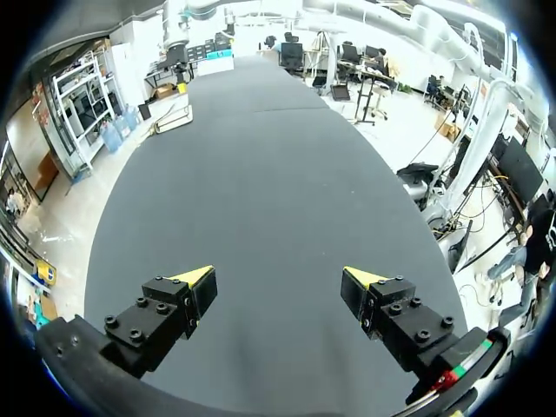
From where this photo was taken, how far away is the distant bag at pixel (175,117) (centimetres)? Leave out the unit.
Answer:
56.4
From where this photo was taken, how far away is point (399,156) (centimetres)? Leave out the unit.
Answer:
173.8
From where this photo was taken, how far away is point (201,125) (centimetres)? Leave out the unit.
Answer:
50.8
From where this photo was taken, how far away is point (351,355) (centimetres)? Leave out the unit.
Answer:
15.9
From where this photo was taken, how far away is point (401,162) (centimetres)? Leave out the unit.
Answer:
167.6
